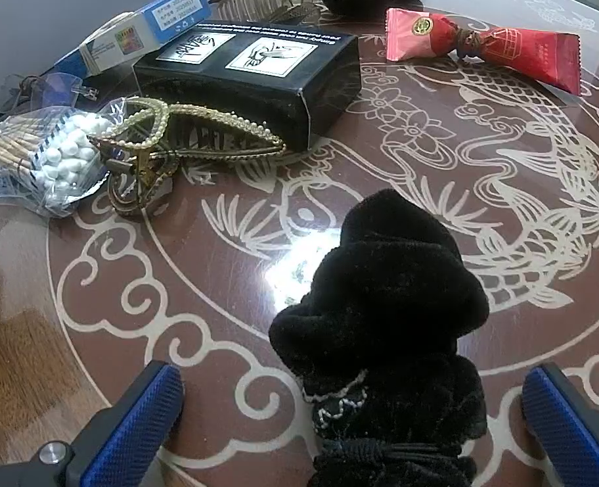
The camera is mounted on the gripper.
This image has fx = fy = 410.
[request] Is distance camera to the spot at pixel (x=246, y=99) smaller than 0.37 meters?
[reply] Yes.
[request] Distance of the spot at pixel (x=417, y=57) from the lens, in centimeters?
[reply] Estimated at 22.3 centimeters.
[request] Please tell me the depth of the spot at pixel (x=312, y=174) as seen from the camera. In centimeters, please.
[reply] I'd estimate 17.2 centimeters.
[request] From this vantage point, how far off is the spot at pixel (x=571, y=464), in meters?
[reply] The depth is 0.068 meters.
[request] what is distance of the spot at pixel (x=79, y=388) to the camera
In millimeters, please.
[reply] The spot at pixel (x=79, y=388) sits about 123 millimeters away.
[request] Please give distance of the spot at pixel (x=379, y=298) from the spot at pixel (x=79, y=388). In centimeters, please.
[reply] Somewhere around 11.2 centimeters.
